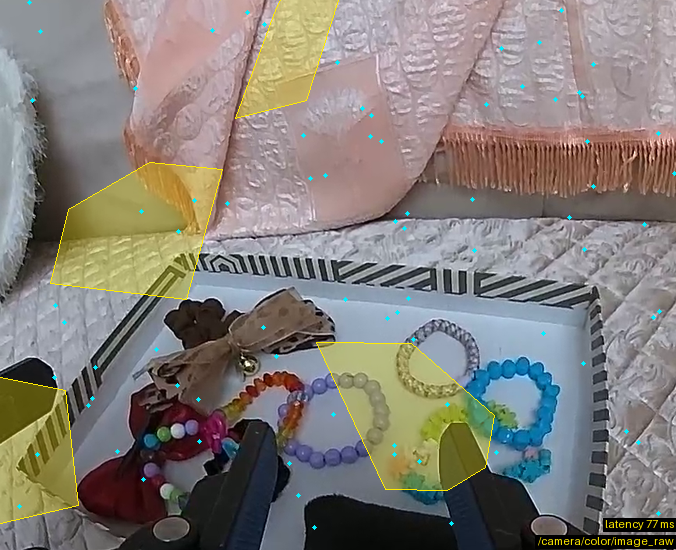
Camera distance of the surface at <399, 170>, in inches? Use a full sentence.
From where the picture was taken, the surface at <399, 170> is about 15.4 inches away.
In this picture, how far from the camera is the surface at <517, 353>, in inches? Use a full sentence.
From the viewpoint of this photo, the surface at <517, 353> is 11.4 inches away.
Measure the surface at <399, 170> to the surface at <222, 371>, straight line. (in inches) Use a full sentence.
The direct distance between the surface at <399, 170> and the surface at <222, 371> works out to 8.4 inches.
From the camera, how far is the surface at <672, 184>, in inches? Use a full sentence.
Looking through the camera, the surface at <672, 184> is about 12.6 inches away.
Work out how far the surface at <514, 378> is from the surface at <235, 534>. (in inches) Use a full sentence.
The vector from the surface at <514, 378> to the surface at <235, 534> has a length of 9.3 inches.
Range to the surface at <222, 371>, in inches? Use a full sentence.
The surface at <222, 371> is at a depth of 11.9 inches.
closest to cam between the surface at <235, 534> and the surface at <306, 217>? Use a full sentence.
From the camera's viewpoint, the closer of the surface at <235, 534> and the surface at <306, 217> is the surface at <235, 534>.
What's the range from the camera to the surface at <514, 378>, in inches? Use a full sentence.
Measured from the camera, the surface at <514, 378> is 10.8 inches away.
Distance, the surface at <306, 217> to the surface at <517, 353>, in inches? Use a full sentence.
The surface at <517, 353> lies at a distance from the surface at <306, 217> of about 9.5 inches.
